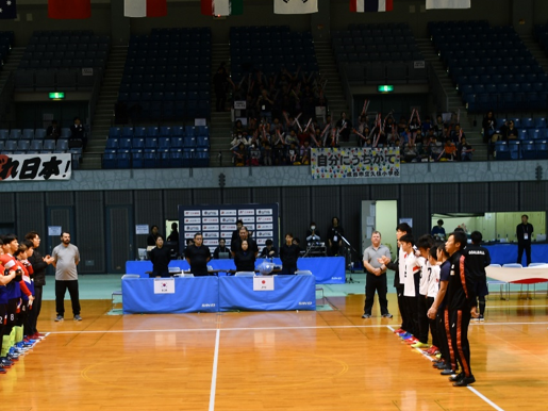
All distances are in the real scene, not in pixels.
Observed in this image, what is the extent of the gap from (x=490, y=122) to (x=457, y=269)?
17820mm

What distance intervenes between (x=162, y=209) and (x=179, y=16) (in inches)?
472

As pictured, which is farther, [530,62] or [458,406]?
[530,62]

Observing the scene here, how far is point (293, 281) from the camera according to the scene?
1763 cm

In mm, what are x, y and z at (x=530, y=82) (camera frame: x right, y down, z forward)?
(9643, -4640, 29785)

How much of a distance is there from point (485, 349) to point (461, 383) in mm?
2681

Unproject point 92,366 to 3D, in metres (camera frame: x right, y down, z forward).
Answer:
(-2.81, 2.50, 11.66)

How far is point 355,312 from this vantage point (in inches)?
672

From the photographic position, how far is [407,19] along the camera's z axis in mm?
34960

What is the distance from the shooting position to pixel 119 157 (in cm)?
2564

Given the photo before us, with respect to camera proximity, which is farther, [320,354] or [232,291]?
[232,291]

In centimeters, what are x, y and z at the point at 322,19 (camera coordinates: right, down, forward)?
(215, -825, 3431)

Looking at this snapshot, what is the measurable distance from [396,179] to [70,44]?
15.4 metres

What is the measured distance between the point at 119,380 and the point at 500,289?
1204cm

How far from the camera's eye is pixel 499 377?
10881 mm

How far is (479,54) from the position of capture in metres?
31.6

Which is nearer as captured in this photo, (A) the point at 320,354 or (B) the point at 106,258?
(A) the point at 320,354

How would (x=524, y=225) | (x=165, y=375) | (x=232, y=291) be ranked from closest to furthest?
(x=165, y=375) → (x=232, y=291) → (x=524, y=225)

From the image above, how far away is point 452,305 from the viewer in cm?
1040

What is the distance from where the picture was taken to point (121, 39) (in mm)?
33601

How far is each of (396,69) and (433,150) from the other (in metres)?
6.28

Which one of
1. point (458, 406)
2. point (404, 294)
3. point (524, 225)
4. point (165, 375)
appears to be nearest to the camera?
point (458, 406)

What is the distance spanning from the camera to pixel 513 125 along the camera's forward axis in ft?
87.0
